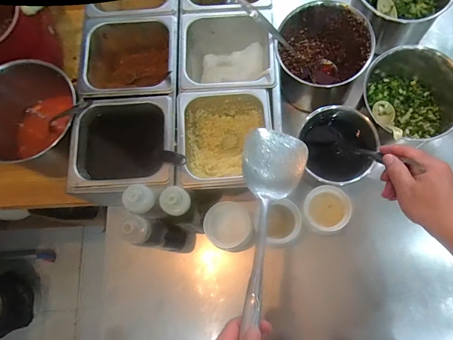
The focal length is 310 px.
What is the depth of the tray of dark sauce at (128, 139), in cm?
56.4
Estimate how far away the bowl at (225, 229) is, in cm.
56.7
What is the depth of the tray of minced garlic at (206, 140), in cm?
55.3
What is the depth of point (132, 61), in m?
0.552
